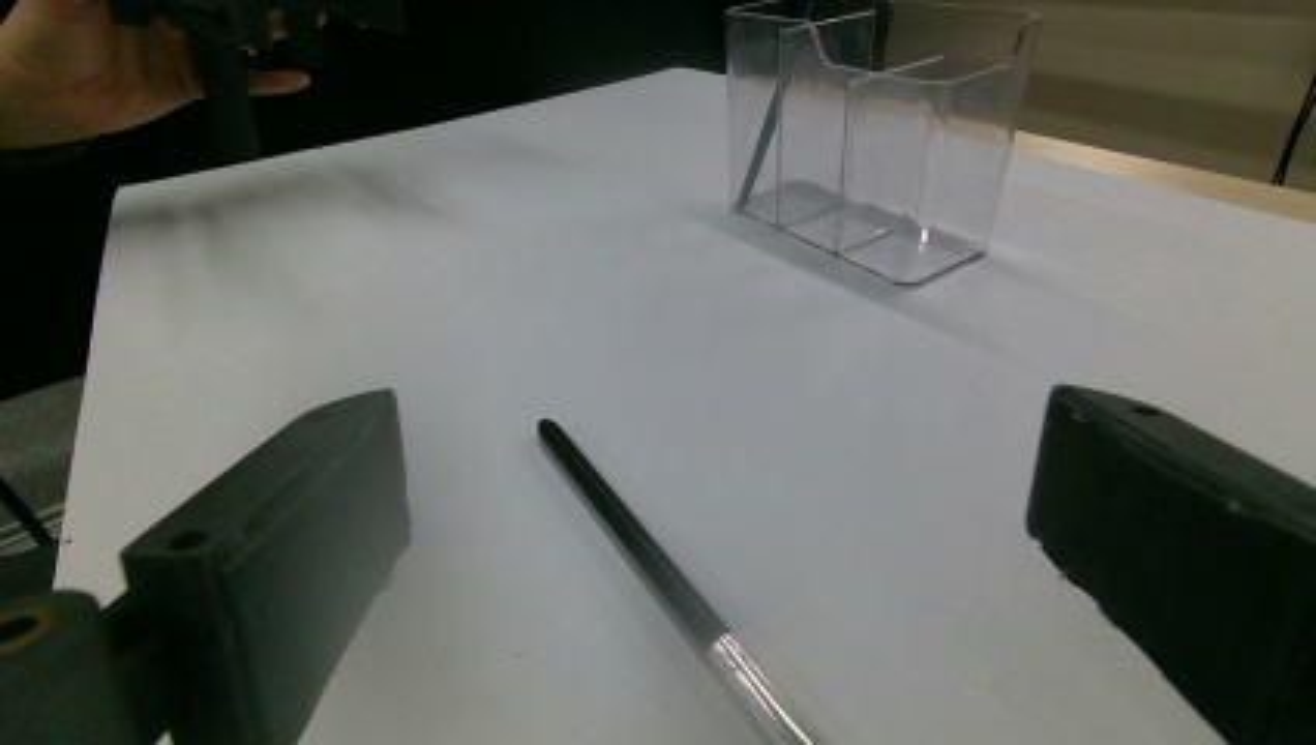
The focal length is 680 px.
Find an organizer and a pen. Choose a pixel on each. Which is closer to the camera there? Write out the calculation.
Organizer: at (873, 85), depth ≈ 26.3 cm
Pen: at (706, 628), depth ≈ 16.3 cm
Compare the depths: 16.3 < 26.3
Closer: pen
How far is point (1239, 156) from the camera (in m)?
1.12
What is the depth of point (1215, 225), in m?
0.32
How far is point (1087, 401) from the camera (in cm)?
8.3
